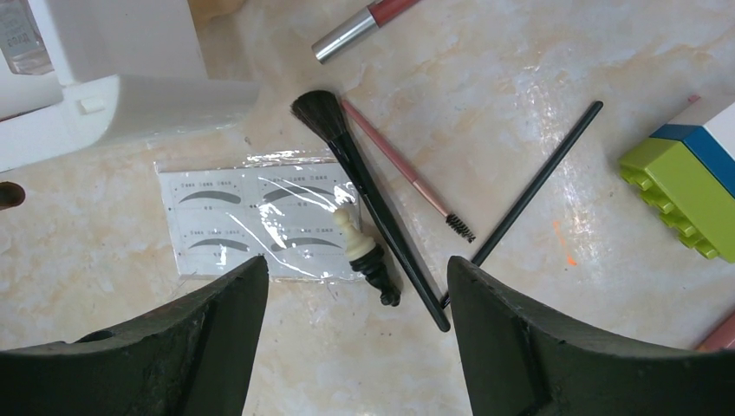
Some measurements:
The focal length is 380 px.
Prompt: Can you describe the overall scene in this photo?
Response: Makeup tools and other small items are spread over a mottled beige surface, including brushes, a clear packet with eyebrow shapes and a small cream-and-black object. A white object fills the upper left and toy-like building bricks sit at the right. Two dark gripper fingers reach in from the bottom.

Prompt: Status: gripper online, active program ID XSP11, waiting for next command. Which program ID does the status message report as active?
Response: XSP11

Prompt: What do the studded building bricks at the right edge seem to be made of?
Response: They seem to be made of plastic.

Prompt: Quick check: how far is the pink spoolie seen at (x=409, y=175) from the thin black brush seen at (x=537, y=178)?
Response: 7.5 cm

